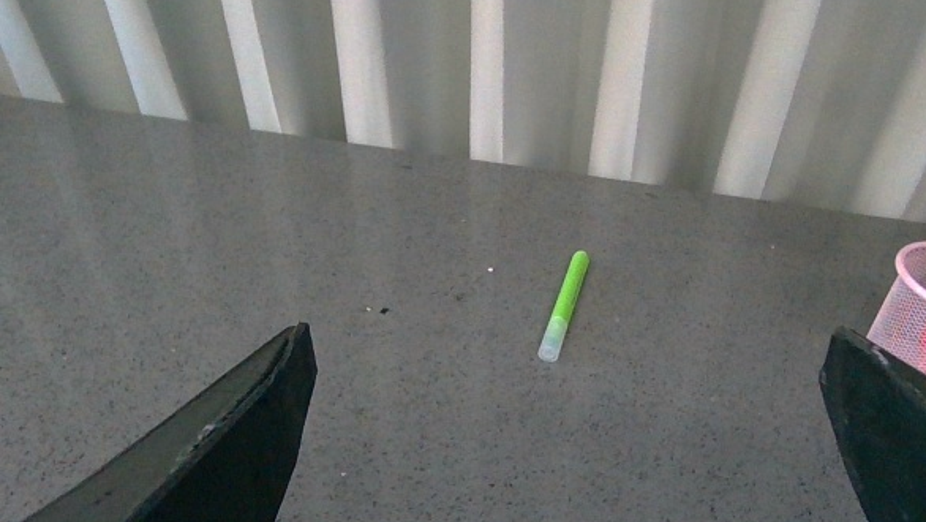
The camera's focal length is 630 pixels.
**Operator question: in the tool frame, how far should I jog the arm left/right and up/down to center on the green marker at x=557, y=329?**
right 3.2 cm / down 25.2 cm

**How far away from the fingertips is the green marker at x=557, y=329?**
39.9 cm

